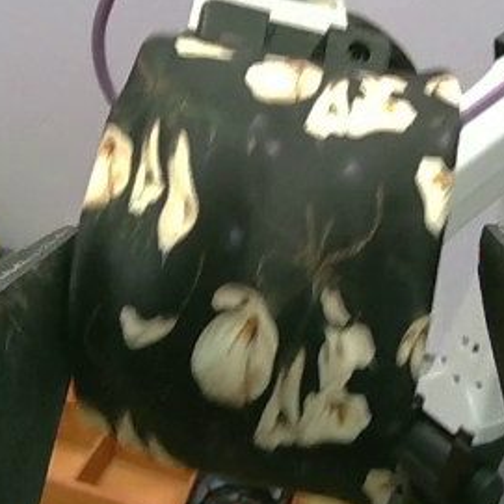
The physical width of the coiled black flower-dotted fabric necktie comes out to 6.3 centimeters.
The distance from the camera to the coiled black flower-dotted fabric necktie is 12.2 centimeters.
Relative to the camera, the orange divided tray sits at a depth of 54.6 centimeters.
